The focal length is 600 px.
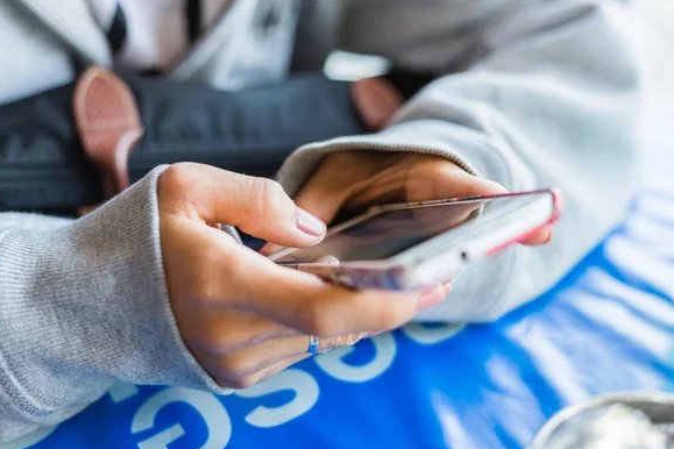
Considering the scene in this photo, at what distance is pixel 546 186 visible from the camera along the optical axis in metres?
0.45

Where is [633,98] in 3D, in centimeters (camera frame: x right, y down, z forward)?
(25, -11, 51)

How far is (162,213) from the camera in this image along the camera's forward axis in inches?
10.6

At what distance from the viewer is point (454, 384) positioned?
39 cm

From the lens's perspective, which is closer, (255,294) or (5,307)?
(255,294)

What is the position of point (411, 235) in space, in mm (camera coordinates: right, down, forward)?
(32, 5, 256)

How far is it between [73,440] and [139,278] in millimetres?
142

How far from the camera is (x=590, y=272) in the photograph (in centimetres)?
49

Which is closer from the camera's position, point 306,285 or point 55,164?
point 306,285

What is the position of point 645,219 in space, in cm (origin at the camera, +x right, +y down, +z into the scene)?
(29, 0, 56)

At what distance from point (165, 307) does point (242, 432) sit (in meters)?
0.13

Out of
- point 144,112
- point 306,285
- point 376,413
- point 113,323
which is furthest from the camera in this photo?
point 144,112

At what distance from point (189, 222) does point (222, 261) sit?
3 centimetres

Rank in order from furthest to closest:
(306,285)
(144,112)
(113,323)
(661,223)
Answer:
(661,223) > (144,112) > (113,323) > (306,285)

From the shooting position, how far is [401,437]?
1.15 feet

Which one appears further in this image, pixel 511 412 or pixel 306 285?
pixel 511 412

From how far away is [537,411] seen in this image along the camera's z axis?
0.37 m

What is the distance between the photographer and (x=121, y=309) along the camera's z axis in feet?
0.88

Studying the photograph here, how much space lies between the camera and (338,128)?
51 centimetres

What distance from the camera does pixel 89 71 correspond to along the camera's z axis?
45cm

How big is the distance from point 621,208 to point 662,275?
6 cm

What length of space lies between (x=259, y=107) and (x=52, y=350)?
267 mm

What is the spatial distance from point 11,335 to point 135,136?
192mm
